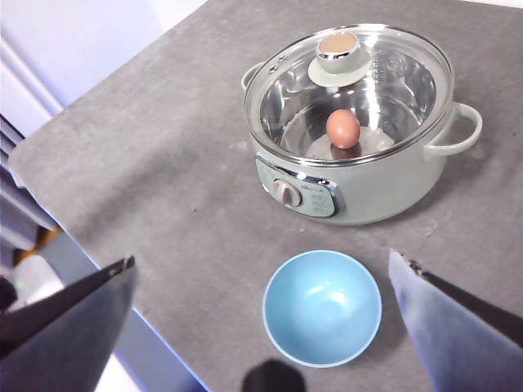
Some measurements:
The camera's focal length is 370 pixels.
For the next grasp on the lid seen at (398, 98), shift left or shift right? Confirmed: right.
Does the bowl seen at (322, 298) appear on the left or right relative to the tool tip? Right!
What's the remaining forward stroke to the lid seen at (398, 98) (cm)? Roughly 38.4cm.
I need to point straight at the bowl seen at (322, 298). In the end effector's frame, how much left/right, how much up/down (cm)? It's 6.3cm right and 19.0cm down.
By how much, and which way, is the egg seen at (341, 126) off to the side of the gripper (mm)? 94mm right, approximately.
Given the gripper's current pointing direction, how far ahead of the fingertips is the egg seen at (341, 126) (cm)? Approximately 34.9cm.
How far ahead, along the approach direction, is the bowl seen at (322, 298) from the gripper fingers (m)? The bowl seen at (322, 298): 0.234m.
